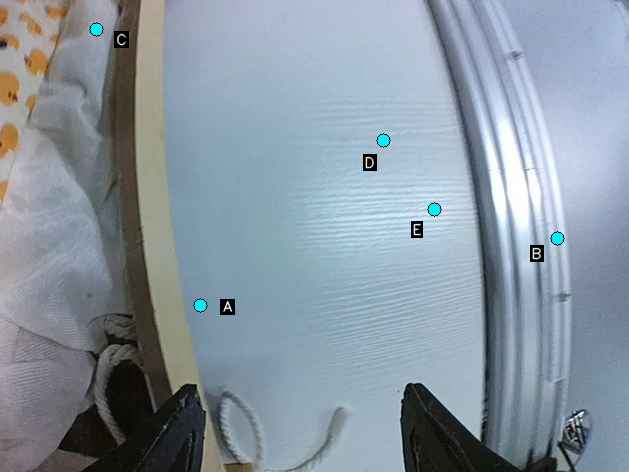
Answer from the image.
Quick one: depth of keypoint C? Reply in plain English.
11.8 centimeters, roughly.
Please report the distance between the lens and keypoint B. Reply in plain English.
It's roughly 25.2 centimeters from the lens.
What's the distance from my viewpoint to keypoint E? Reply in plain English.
25.0 centimeters.
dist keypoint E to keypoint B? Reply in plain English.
Around 13.7 centimeters, point to point.
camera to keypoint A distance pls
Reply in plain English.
About 21.9 centimeters.
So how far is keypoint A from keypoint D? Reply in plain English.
Just about 18.2 centimeters.
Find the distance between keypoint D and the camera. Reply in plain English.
Approximately 24.9 centimeters.
